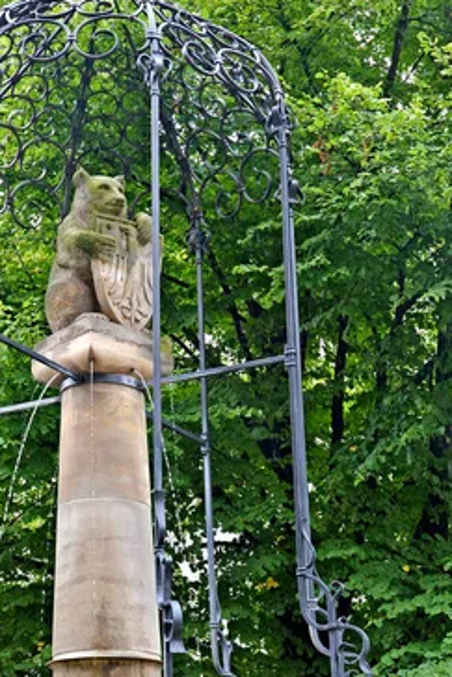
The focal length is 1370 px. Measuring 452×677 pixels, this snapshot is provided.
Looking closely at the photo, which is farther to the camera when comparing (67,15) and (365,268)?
(365,268)

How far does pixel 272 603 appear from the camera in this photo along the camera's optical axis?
15.3 m

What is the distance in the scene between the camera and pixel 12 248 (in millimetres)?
16770

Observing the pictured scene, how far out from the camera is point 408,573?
587 inches

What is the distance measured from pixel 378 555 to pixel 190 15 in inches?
269

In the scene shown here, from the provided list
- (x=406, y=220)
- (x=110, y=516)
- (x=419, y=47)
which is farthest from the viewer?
(x=419, y=47)

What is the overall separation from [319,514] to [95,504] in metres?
6.70

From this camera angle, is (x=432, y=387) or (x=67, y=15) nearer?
(x=67, y=15)

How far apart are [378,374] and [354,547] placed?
2178 millimetres

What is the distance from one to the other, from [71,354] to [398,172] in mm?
5909

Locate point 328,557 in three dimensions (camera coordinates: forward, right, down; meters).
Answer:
(14.55, 1.10, 2.34)

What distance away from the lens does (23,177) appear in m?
15.5

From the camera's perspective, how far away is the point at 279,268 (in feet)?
48.6

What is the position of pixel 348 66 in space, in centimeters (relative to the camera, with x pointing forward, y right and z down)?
(1700, 150, -332)

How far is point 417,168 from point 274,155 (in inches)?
68.0

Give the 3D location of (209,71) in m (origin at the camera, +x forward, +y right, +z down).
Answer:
(10.49, -0.13, -2.02)

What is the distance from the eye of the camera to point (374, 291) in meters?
15.3

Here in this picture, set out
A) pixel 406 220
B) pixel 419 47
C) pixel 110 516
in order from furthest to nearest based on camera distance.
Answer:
pixel 419 47 → pixel 406 220 → pixel 110 516

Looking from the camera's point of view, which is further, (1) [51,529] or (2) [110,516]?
(1) [51,529]

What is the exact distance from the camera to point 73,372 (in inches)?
379

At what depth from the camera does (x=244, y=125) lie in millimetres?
14929

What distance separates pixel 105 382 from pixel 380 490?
22.4 feet

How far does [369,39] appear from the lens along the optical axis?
17.3 metres
